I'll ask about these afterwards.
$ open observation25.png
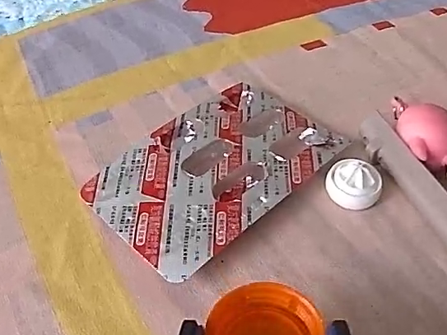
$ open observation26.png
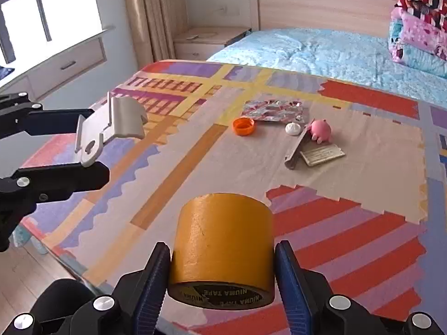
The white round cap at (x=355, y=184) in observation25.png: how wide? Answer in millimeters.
22

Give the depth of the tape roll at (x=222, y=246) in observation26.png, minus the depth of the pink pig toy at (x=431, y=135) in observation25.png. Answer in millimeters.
-80

